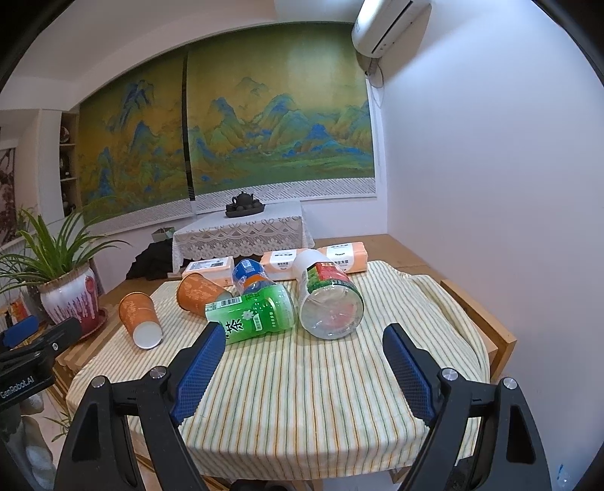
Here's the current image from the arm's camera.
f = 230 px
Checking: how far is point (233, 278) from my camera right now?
42.5 centimeters

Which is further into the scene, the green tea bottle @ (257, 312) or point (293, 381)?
The green tea bottle @ (257, 312)

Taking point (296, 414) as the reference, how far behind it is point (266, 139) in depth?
141.1 centimeters

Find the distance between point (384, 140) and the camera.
162.5 centimeters

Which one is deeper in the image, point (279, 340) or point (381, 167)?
Point (381, 167)

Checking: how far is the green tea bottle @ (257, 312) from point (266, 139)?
166.3 centimeters

